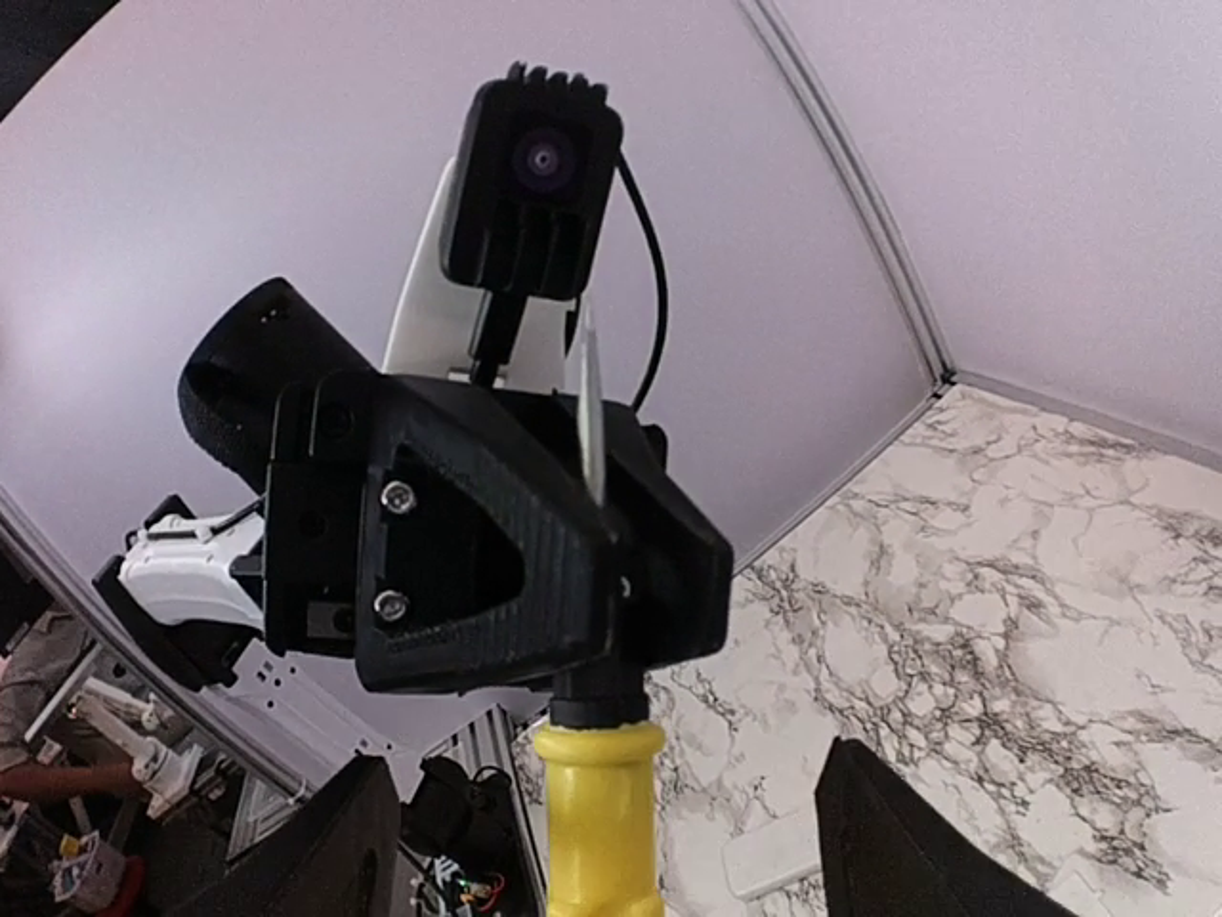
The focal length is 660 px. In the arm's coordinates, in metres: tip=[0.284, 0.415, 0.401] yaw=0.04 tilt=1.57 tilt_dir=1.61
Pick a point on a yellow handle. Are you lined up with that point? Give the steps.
Yellow handle: pixel (602, 812)
Where the gripper would land, going straight down: (610, 783)
Gap right in the picture: about 0.005 m
Gap up in the picture: about -0.012 m
Picture right, in the arm's axes = (cos(yaw), sin(yaw)) = (cos(0.04), sin(0.04)) = (0.999, 0.040)
Picture up, in the arm's axes = (-sin(yaw), cos(yaw)) = (-0.040, 0.999)
Move = gap right * picture right + gap up * picture up = 0.005 * (0.999, 0.040) + (-0.012) * (-0.040, 0.999) = (0.005, -0.012) m
Goal = tip + move = (0.284, 0.415) + (0.005, -0.012) = (0.289, 0.403) m
Distance to move = sqrt(0.005^2 + (-0.012)^2) = 0.013 m
Lined up (within 0.02 m)? 0.013 < 0.02, so yes
